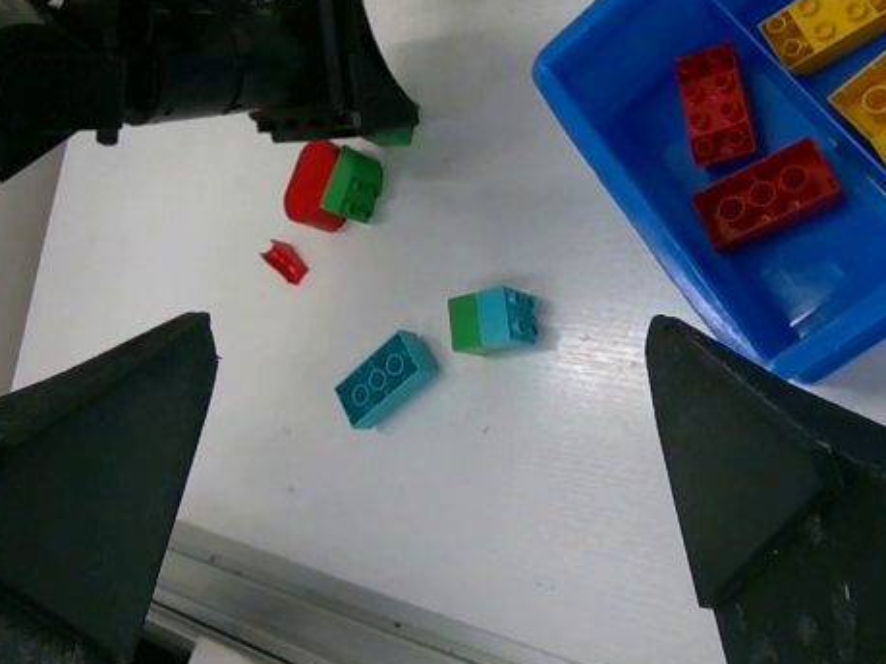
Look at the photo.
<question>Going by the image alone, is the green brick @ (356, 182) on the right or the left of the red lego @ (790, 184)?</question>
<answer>left</answer>
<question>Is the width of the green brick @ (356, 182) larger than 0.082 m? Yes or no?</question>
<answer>No.</answer>
